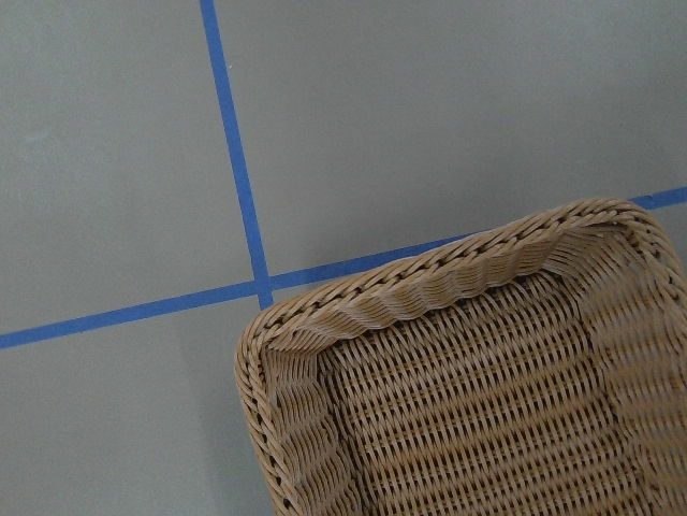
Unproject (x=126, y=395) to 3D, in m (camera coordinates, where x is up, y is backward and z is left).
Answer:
(-0.094, -0.346, 0.151)

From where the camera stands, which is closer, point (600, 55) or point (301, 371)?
point (301, 371)

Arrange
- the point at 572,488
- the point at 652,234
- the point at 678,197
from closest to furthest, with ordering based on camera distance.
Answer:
the point at 652,234, the point at 572,488, the point at 678,197

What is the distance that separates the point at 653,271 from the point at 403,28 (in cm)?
22.9

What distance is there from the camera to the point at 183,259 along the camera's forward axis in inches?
13.87

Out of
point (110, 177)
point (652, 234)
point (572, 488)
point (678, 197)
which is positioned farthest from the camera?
point (110, 177)

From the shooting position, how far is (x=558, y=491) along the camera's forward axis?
0.303 m

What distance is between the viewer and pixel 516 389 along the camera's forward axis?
310 mm

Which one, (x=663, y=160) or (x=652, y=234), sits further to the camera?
(x=663, y=160)

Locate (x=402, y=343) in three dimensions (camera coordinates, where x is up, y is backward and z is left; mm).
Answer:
(-53, -319, -37)

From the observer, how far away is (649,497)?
0.295m

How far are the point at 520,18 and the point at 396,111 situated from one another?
0.108 metres

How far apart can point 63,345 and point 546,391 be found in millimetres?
327

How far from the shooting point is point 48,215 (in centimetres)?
36.2

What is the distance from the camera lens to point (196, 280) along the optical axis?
35.0 cm

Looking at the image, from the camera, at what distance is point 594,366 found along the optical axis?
0.309 metres

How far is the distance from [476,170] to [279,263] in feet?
0.493

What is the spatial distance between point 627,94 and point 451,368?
22.3 centimetres

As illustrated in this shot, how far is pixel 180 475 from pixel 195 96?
266mm

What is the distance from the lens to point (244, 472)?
0.336 meters

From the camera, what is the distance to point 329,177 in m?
0.350

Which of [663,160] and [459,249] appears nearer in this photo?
[459,249]

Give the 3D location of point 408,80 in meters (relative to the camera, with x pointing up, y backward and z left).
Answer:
(0.127, -0.352, -0.046)
